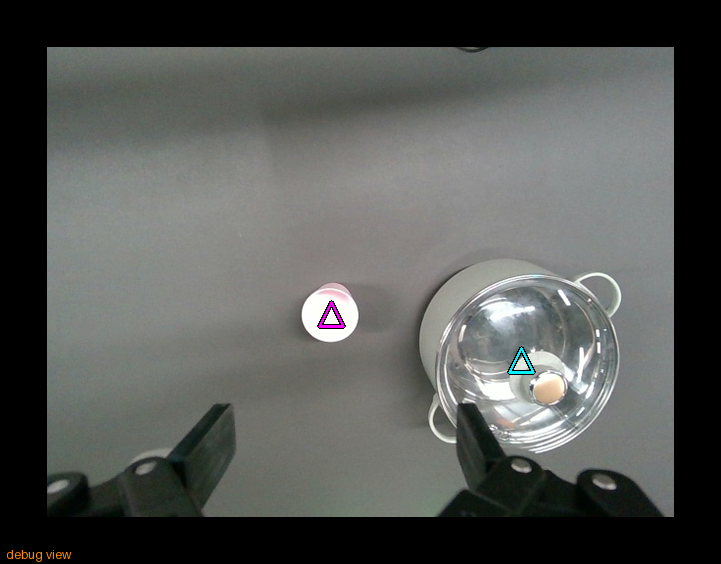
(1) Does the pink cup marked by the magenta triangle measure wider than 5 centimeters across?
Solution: yes
